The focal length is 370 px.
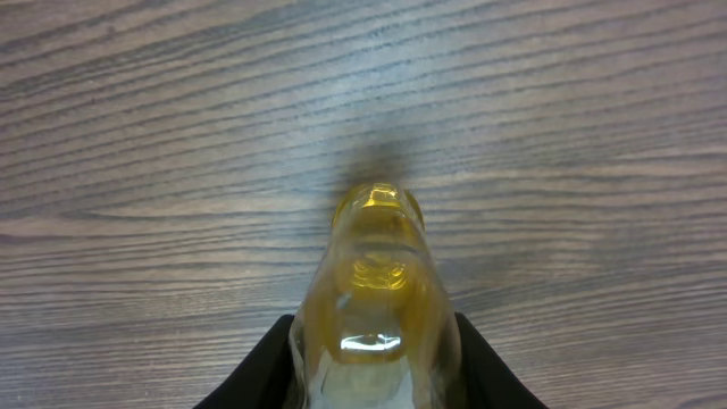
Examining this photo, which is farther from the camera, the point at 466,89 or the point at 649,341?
the point at 649,341

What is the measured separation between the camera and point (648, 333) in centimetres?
23.4

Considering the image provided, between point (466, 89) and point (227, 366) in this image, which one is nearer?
point (466, 89)

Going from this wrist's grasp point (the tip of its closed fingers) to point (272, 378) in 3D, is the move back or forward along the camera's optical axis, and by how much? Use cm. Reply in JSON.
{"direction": "back", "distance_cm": 2.6}

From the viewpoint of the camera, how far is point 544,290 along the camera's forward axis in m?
0.229

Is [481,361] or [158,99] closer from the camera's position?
[481,361]

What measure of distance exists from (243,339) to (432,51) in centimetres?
20.9

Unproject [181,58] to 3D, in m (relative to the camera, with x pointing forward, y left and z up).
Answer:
(0.208, 0.104, 0.083)

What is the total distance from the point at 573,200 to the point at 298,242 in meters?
0.168

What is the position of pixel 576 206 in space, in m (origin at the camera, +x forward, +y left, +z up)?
(0.221, -0.128, 0.000)

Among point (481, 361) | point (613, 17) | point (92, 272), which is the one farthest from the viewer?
point (92, 272)

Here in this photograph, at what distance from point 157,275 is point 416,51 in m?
0.206

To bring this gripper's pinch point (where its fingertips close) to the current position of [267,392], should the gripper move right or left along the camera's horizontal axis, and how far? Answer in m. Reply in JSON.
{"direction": "left", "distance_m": 0.017}

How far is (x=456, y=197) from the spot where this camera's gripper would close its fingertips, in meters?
0.142

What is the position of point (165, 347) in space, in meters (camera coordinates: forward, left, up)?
(0.236, 0.128, -0.091)

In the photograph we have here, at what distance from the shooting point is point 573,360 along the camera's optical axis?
23.7 cm

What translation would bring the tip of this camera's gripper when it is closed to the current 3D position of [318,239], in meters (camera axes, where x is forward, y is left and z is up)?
(0.129, 0.027, 0.013)

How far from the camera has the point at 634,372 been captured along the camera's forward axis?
0.239 meters

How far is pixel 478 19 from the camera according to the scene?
0.204 meters

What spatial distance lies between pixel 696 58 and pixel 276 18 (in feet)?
0.782

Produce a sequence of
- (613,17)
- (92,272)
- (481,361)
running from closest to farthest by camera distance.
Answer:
(481,361) < (613,17) < (92,272)

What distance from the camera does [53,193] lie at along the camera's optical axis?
0.721 feet

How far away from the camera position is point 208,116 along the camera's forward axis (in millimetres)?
213

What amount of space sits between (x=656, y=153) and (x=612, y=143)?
2.7 cm

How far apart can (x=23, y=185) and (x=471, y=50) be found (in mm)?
276

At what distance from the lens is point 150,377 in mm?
239

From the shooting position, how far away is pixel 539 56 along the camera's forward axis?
0.207 metres
